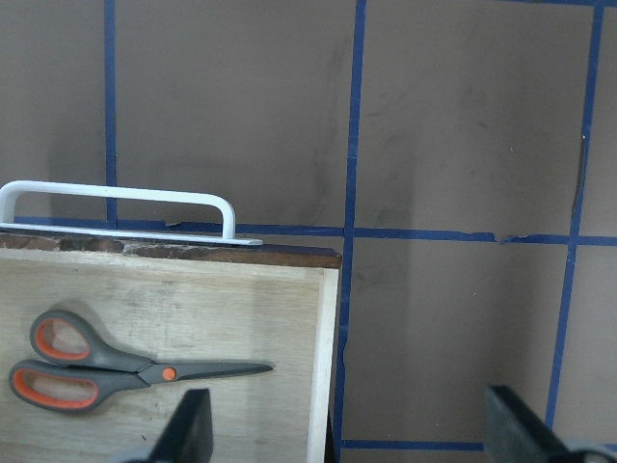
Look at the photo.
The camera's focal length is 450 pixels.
To line the gripper up with the white handle at (x=127, y=193) in its own frame, it must move 7 cm up.
The scissors at (x=107, y=362) appears at a camera distance of 34 cm.
The white handle at (x=127, y=193) lies ahead of the gripper tips, along the gripper axis, by 16 cm.
